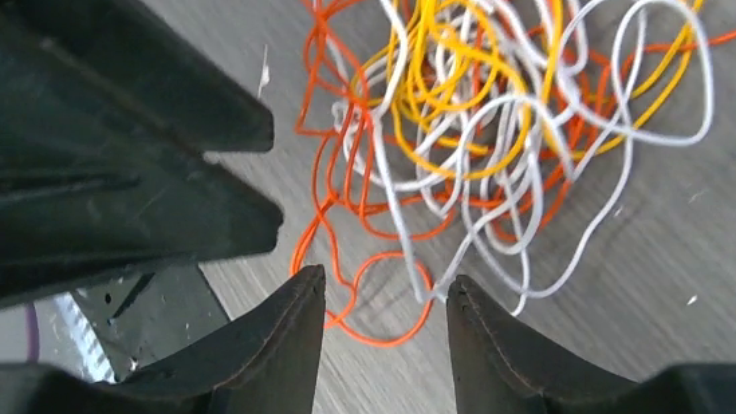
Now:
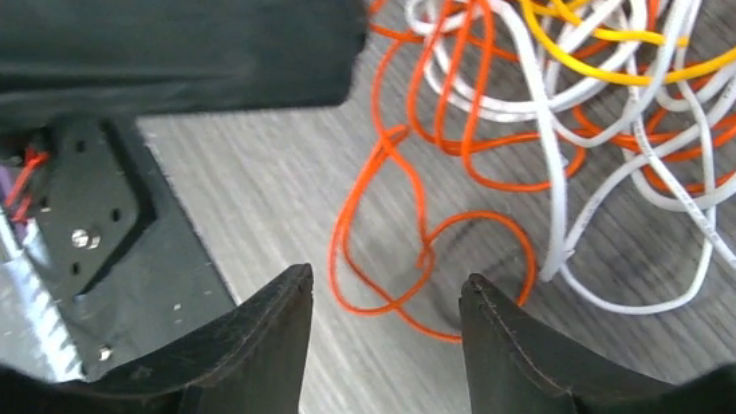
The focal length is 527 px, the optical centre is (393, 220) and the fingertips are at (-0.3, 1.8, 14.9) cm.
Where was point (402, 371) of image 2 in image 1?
[350, 369]
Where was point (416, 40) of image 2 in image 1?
[335, 136]
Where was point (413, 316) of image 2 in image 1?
[353, 328]
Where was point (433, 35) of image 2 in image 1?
[342, 136]
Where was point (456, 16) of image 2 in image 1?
[354, 124]
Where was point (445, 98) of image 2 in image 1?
[350, 177]
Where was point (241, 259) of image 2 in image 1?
[233, 287]
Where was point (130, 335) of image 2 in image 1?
[152, 349]
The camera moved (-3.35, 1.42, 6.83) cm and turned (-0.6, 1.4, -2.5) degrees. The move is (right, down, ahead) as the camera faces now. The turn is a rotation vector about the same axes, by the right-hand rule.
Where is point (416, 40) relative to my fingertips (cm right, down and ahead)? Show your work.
In image 1: (335, 136)
Lens distortion: small
Without the rotation = (335, 136) rotated by (0.6, -1.4, 2.5) degrees = (326, 127)
Disparity in x = 326 − 416 = -90 px
Pixels from centre = 326 − 393 = -67 px
Depth = (focal length × move right − pixels from centre × move ahead) / disparity = (527 × (-3.35) − (-67) × 6.83) / (-90) = (-1765.45 − (-457.61)) / (-90) = -1307.84 / (-90) = 14.5 cm
Right of the camera = (x − centre x) × depth / focal length = (416 − 393) × 14.5 / 527 = 0.6 cm
Down from the camera = (y − centre y) × depth / focal length = (40 − 220) × 14.5 / 527 = -5.0 cm
From the fingertips = (right, down, depth) − fingertips = (0.6, -5.0, 14.5) − (-0.3, 1.8, 14.9) = (0.9, -6.8, -0.4) cm
Between the fingers? no
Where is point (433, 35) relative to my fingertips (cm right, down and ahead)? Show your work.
In image 1: (342, 136)
Lens distortion: small
Without the rotation = (342, 136) rotated by (0.6, -1.4, 2.5) degrees = (333, 128)
Disparity in x = 333 − 433 = -100 px
Pixels from centre = 333 − 393 = -60 px
Depth = (focal length × move right − pixels from centre × move ahead) / disparity = (527 × (-3.35) − (-60) × 6.83) / (-100) = (-1765.45 − (-409.8)) / (-100) = -1355.65 / (-100) = 13.6 cm
Right of the camera = (x − centre x) × depth / focal length = (433 − 393) × 13.6 / 527 = 1.0 cm
Down from the camera = (y − centre y) × depth / focal length = (35 − 220) × 13.6 / 527 = -4.8 cm
From the fingertips = (right, down, depth) − fingertips = (1.0, -4.8, 13.6) − (-0.3, 1.8, 14.9) = (1.3, -6.6, -1.3) cm
Between the fingers? no
